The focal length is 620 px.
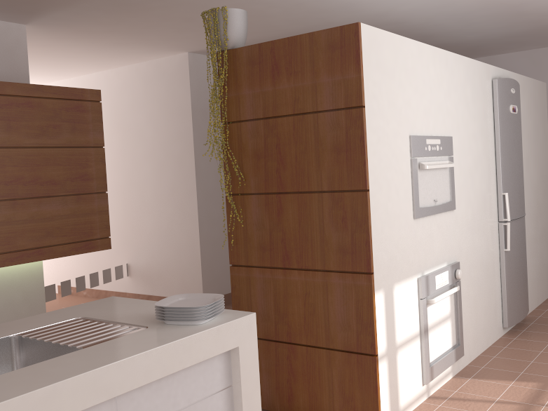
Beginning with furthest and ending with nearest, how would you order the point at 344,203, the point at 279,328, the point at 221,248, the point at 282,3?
the point at 221,248
the point at 282,3
the point at 279,328
the point at 344,203

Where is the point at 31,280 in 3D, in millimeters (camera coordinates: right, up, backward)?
(-1781, -554, -4580)

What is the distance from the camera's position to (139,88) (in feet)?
20.9

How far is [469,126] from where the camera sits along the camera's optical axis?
13.6 feet

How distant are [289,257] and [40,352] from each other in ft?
4.80

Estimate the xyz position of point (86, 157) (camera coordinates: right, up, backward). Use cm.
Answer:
(-137, 35, -453)

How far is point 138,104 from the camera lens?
6.38m

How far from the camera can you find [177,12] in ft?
14.7

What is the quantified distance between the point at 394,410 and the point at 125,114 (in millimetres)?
4453

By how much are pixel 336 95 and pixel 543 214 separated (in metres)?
3.48

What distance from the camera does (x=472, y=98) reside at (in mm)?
4199

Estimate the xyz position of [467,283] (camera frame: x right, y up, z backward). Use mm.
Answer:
(1260, -508, -4056)

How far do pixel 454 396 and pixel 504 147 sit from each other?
1.98m

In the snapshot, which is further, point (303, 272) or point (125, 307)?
point (303, 272)

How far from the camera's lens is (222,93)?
3431 mm

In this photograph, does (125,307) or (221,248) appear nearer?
(125,307)

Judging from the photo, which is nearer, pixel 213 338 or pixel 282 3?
pixel 213 338

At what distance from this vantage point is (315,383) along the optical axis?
3242mm

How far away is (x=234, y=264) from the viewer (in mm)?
3507

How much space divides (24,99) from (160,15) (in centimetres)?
114

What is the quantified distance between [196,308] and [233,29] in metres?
1.78

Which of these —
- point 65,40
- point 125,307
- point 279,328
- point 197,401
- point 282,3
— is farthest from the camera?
point 65,40

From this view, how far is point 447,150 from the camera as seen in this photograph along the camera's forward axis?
12.4ft
